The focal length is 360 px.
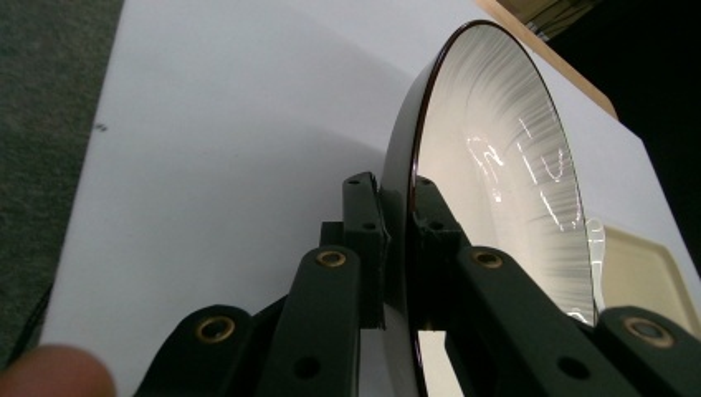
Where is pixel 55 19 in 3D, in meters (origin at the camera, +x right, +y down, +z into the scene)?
(-0.614, -0.373, 0.741)

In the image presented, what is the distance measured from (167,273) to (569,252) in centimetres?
20.0

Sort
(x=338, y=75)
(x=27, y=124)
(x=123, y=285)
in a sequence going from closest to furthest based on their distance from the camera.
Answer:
(x=123, y=285), (x=338, y=75), (x=27, y=124)

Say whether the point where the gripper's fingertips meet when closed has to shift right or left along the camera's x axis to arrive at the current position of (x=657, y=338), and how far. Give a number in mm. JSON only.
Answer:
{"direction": "right", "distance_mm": 38}

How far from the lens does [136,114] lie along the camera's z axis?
0.127m

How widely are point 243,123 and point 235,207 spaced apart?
0.039m

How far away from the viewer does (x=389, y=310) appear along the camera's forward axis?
8.8 centimetres

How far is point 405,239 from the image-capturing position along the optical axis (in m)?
0.084

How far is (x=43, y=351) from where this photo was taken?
0.279 feet

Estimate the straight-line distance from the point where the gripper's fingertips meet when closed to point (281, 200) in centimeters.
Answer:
5.7

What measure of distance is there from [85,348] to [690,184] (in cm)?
122.2

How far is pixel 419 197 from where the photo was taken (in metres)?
0.096

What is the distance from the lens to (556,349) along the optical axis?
0.166 feet

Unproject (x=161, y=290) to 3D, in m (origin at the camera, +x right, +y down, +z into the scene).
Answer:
(-0.061, 0.029, 0.114)

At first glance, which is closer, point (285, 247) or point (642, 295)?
point (285, 247)

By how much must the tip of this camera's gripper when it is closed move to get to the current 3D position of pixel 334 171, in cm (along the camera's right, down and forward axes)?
(-1.8, -1.5, 6.4)

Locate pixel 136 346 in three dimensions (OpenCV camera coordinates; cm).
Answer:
(-6.4, 4.4, 10.6)

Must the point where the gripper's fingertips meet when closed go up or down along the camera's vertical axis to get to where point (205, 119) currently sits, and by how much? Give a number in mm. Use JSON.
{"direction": "up", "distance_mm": 33}

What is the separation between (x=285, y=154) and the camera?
0.528 ft

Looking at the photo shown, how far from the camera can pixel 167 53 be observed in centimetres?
14.2

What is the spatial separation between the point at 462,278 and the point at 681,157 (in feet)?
3.977

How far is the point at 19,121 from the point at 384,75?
75.8cm

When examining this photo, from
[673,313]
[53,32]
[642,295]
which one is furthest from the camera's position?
[53,32]

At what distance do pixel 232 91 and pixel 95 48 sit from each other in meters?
0.834

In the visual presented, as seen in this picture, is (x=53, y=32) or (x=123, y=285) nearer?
(x=123, y=285)

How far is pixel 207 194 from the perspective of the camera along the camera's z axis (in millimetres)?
134
